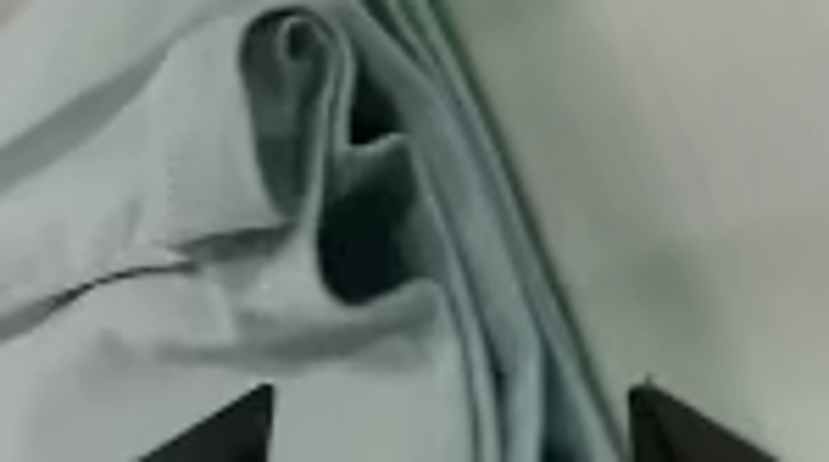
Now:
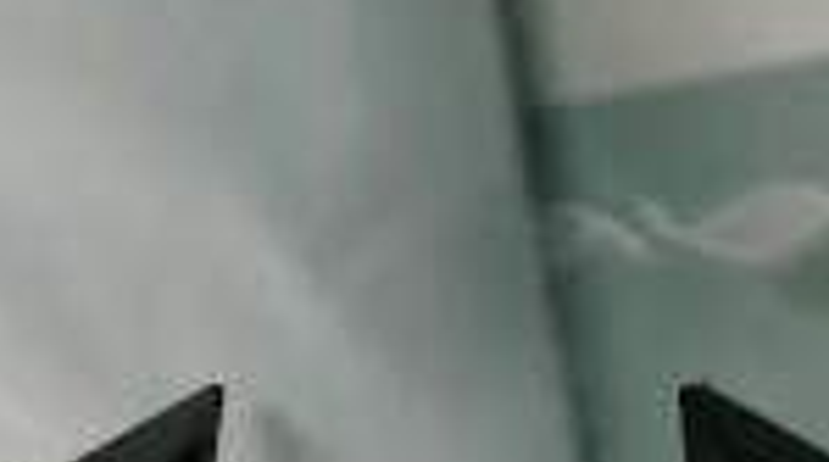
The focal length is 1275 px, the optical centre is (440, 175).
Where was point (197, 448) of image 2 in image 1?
on the gripper
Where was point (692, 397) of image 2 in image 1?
on the gripper
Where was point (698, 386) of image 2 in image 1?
on the gripper
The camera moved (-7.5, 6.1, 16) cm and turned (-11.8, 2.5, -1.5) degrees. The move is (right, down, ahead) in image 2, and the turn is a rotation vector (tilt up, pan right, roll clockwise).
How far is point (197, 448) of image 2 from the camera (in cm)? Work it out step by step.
Same point in image 1: it moves with the camera, so can't triangulate
Estimated depth ~ 17.5 cm
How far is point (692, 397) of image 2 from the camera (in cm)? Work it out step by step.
Same point in image 1: it moves with the camera, so can't triangulate
Estimated depth ~ 18.9 cm
